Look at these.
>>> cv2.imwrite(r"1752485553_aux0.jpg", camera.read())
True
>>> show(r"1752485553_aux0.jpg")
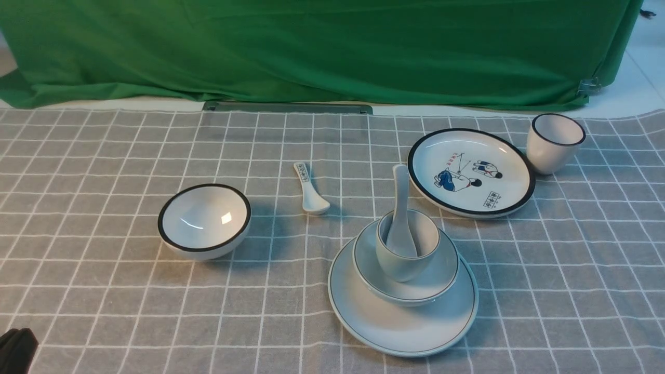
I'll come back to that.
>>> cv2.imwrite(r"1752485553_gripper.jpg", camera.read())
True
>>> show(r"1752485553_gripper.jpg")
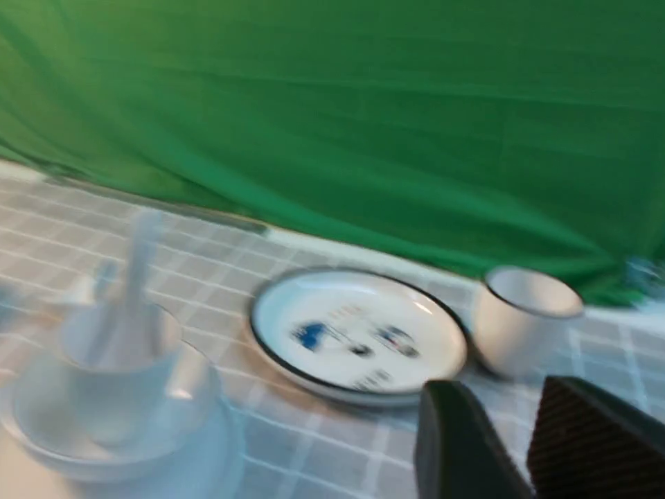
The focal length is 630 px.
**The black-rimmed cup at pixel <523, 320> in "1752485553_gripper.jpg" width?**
About 0.074 metres

